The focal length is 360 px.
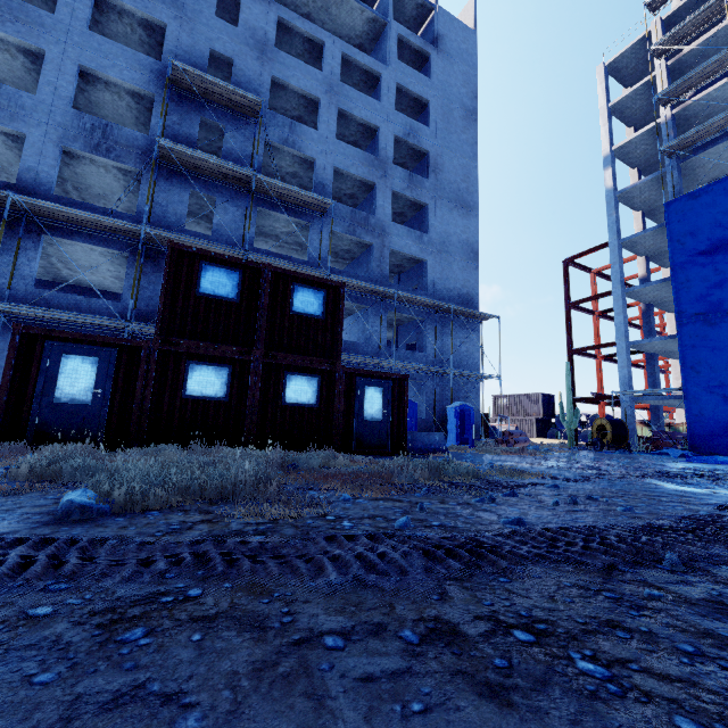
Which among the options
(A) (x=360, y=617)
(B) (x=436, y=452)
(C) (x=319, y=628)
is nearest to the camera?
(C) (x=319, y=628)

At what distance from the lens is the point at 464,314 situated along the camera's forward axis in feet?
77.7

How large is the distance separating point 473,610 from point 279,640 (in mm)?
919

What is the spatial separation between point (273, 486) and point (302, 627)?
111 inches

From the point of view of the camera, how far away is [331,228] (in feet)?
61.0

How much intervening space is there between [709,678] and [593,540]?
1.47 meters

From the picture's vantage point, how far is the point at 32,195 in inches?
567

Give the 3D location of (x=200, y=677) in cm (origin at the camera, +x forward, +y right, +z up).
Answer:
(120, -54, -103)

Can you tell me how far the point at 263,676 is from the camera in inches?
48.1

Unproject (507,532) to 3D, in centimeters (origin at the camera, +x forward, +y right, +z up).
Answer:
(313, 124, -145)

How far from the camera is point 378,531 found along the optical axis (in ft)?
9.77

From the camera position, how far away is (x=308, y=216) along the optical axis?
65.7 ft

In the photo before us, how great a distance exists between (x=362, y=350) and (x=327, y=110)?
1440 centimetres

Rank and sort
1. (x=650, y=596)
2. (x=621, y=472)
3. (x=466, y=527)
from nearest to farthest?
1. (x=650, y=596)
2. (x=466, y=527)
3. (x=621, y=472)

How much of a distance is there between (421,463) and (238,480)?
3.56m

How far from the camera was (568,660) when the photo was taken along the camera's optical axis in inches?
54.6

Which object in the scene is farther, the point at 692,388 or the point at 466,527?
the point at 692,388

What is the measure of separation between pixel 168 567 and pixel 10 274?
56.7ft

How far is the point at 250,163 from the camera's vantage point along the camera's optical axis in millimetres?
18609

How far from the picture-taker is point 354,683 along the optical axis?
1209 mm

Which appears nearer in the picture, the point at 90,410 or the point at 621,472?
the point at 90,410

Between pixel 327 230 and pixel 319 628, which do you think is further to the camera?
pixel 327 230

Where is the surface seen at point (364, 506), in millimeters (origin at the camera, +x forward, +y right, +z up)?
(3891, 6, -1526)
